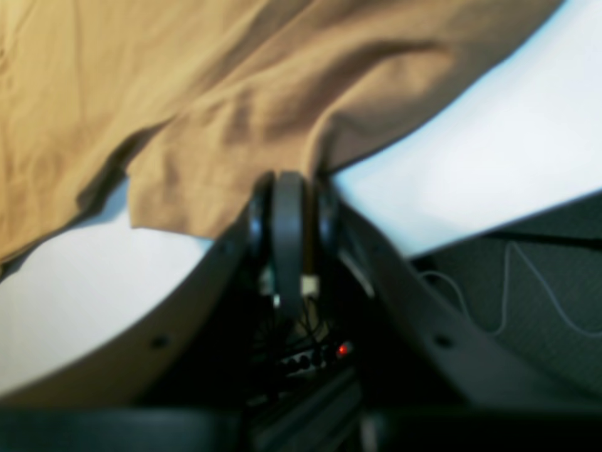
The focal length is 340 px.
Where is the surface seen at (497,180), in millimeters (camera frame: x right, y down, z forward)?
(60, -14, 104)

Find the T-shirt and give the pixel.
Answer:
(89, 95)

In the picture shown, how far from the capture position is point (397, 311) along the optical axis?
65 mm

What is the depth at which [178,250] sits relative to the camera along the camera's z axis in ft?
0.585

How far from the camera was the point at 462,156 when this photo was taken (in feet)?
0.362

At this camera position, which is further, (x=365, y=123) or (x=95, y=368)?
(x=365, y=123)

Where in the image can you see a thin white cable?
(550, 293)

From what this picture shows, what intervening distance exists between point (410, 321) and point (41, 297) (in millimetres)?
310

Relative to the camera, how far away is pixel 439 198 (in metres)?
0.114

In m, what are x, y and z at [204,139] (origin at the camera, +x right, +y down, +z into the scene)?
(-0.041, -0.037, 0.146)

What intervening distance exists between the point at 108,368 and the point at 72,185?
0.735 ft

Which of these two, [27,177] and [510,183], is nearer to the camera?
[510,183]

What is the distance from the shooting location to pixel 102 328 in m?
0.220

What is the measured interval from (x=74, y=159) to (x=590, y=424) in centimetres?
28.6

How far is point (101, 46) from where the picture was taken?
0.218 metres

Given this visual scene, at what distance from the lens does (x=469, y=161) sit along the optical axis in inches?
4.28

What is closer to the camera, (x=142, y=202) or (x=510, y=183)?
(x=510, y=183)

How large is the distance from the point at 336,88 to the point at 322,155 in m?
0.025

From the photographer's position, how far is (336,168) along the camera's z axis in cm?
12.4
